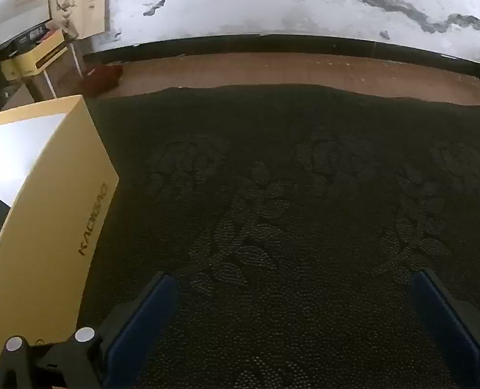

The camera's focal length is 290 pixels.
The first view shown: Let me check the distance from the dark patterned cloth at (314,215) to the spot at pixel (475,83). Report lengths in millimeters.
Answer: 1805 mm
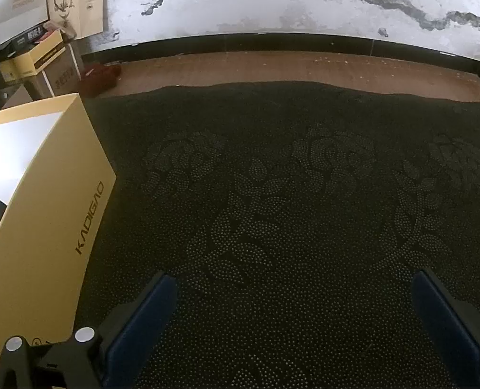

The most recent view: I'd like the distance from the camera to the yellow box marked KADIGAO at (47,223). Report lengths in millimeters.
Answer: 180 mm
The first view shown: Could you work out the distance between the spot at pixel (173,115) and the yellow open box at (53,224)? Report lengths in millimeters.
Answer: 223 mm
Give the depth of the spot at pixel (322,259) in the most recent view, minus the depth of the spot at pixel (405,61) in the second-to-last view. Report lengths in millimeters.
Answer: -1106 mm
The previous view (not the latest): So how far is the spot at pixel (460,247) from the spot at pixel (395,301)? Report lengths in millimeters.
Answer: 94 mm
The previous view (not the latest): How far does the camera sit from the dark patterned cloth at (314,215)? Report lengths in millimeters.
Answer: 254 mm
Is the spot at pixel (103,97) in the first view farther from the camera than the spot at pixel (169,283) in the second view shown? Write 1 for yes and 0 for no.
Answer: 1
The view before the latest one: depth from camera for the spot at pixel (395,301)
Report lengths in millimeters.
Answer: 195 mm
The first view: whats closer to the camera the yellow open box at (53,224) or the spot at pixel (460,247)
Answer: the yellow open box at (53,224)
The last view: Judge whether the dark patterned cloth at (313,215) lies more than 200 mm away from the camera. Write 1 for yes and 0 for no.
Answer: 1
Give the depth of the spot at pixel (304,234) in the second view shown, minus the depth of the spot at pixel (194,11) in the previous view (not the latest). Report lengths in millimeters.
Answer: -1025 mm
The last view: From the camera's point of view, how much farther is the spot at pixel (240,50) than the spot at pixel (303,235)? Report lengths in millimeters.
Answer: 1184 mm
